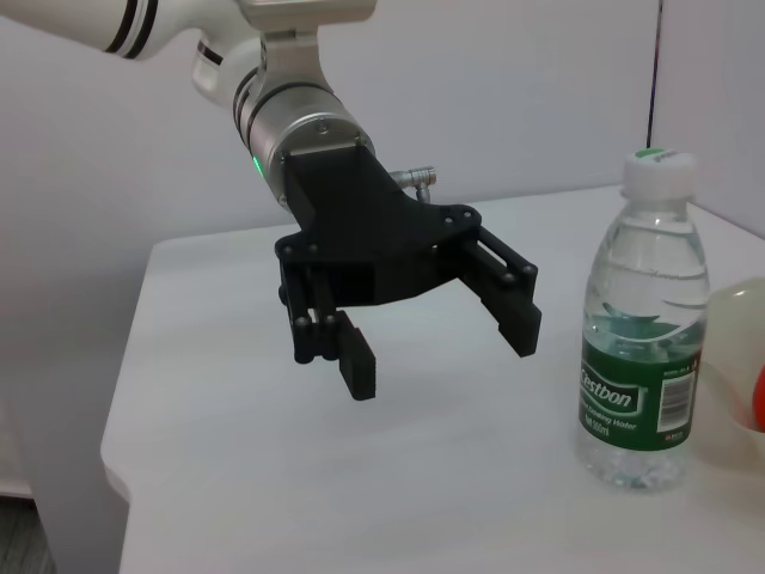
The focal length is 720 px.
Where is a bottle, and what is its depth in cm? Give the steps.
Position in the image: (647, 298)
Opposite edges: (627, 488), (661, 149)
Size in the image = sqrt((661 - 627)^2 + (488 - 149)^2) = 341 px
Physical size: about 18.0 cm
Distance = focal length * physical size / size in the image = 720 * 18.0 / 341 = 38.0 cm
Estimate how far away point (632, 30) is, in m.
0.823
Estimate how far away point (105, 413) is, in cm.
90.9
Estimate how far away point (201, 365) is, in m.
0.546
